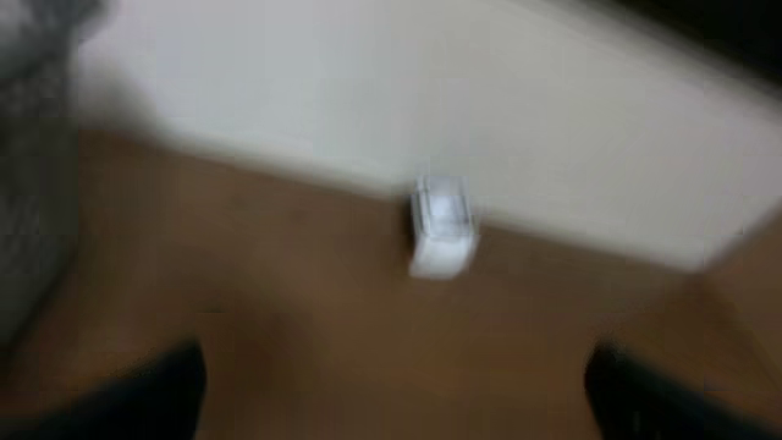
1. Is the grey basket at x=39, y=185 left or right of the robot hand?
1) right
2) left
2
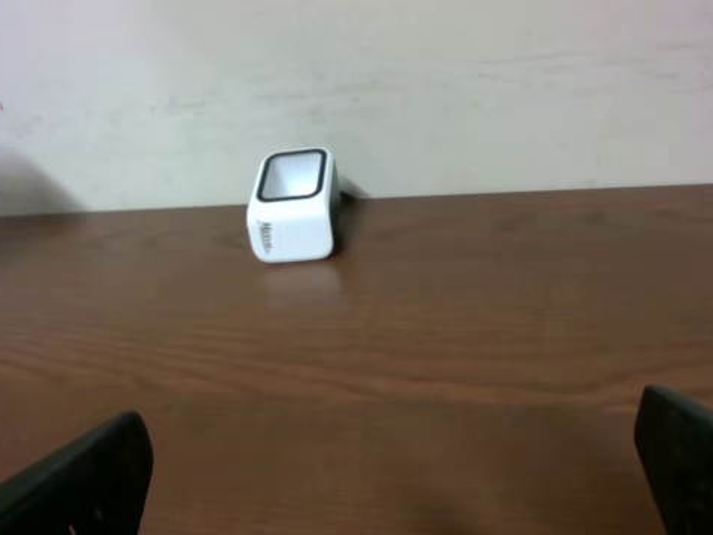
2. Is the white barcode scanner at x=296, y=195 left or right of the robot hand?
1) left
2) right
1
